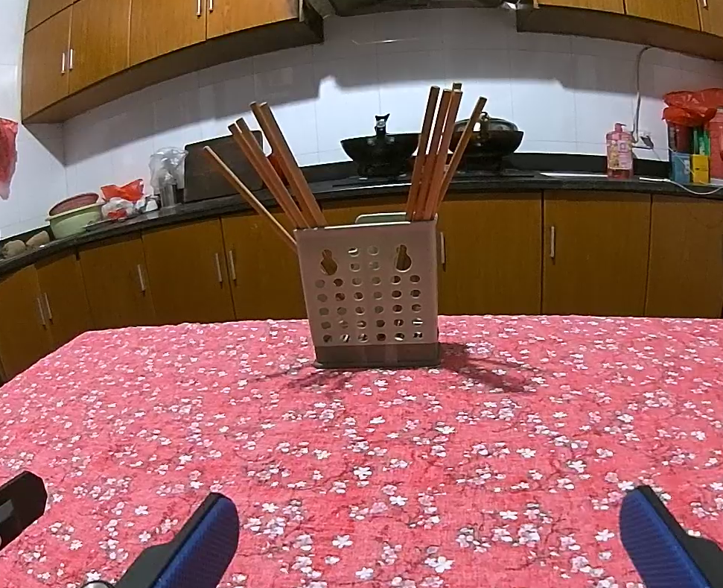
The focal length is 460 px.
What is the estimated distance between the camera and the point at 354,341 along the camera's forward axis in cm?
45.5

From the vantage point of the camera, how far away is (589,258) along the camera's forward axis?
147.8 centimetres

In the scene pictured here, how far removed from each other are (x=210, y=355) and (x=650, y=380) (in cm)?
48.4

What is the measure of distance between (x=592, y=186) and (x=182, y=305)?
1.591 metres

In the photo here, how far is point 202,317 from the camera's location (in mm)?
1757

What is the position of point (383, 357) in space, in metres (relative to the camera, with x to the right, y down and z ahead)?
(0.021, 0.062, 0.453)

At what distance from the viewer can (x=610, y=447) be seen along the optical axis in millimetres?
277

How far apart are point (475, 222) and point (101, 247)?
4.953 ft

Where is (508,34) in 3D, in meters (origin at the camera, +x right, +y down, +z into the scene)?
(0.618, -1.227, 1.809)

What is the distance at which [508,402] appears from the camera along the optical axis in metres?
0.360

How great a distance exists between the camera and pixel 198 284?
5.626 feet

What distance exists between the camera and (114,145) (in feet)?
7.254

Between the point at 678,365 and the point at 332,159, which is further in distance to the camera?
the point at 332,159

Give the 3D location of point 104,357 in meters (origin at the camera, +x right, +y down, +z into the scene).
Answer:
(-0.365, 0.074, 0.571)

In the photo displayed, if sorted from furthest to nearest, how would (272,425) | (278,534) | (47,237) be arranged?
(47,237) → (272,425) → (278,534)

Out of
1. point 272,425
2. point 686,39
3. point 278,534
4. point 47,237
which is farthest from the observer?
point 47,237

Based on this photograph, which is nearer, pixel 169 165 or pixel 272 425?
pixel 272 425

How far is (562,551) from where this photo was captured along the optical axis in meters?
0.199

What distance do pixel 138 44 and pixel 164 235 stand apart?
0.947 metres

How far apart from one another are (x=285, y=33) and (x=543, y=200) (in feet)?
4.227

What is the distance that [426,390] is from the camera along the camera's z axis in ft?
1.299

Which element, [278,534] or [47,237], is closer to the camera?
[278,534]

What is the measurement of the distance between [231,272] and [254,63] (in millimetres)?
1093
